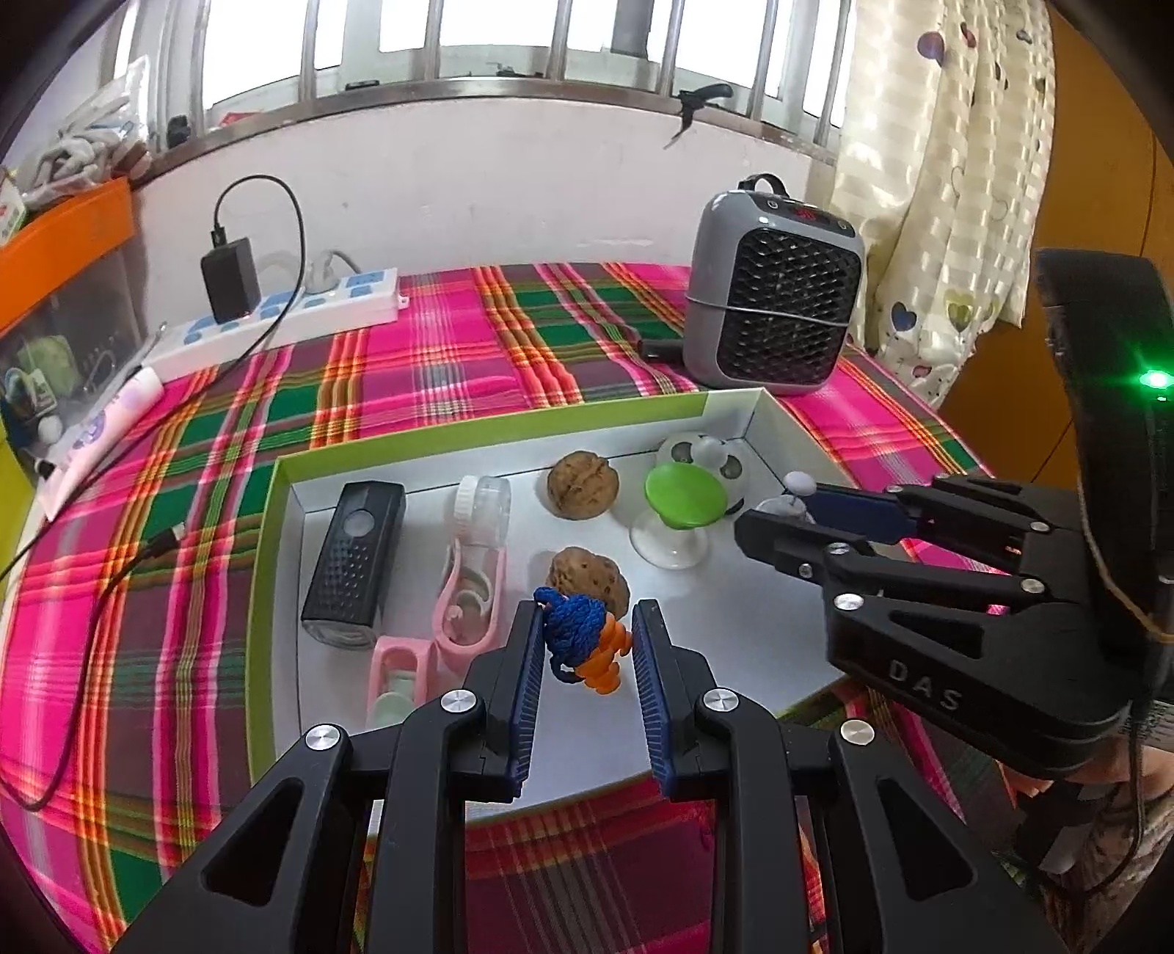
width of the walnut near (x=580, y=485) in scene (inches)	1.2
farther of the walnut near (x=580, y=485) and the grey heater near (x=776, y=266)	grey heater
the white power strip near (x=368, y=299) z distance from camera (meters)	0.301
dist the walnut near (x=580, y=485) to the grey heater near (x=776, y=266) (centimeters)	17.1
